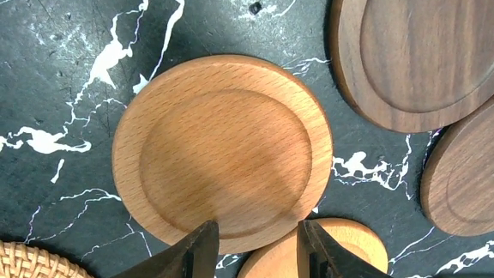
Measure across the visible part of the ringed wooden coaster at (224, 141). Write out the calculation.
Actual span ≈ 8.6 cm
Opposite edges: (116, 132), (329, 174)
Apparent span = √((329 − 116)² + (174 − 132)²) = 217 px
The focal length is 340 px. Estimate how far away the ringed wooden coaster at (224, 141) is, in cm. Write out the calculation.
Distance from the camera = focal length × actual span / apparent span = 340 × 8.6 / 217 = 13.5 cm
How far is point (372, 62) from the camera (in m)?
0.128
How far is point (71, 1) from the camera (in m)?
0.102
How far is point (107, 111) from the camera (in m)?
0.121
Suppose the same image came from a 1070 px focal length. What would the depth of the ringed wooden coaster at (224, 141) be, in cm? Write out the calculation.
Distance from the camera = focal length × actual span / apparent span = 1070 × 8.6 / 217 = 42.4 cm
